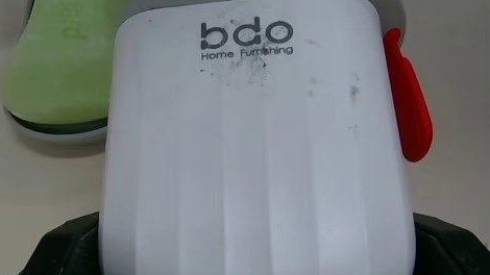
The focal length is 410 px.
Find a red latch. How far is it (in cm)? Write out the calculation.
Location: (409, 107)
Edge pixels: (398, 29), (421, 159)
Size in the image = √((421 − 398)² + (159 − 29)²) = 132 px
Actual size ≈ 3.1 cm
Distance = focal length × actual size ÷ size in the image = 410 × 3.1 ÷ 132 = 9.6 cm
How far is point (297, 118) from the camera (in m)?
0.074
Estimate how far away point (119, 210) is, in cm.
7.3
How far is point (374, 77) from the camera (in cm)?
8.0
